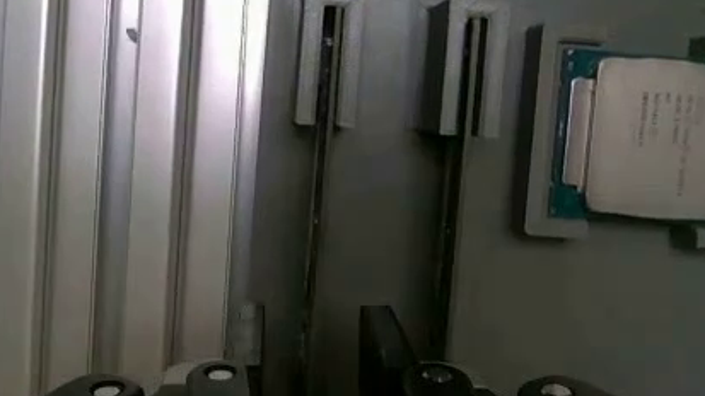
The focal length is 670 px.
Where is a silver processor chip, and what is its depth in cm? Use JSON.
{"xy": [663, 111], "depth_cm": 17.6}
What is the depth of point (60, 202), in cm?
20.3
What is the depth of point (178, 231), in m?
0.204
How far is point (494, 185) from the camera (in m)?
0.191
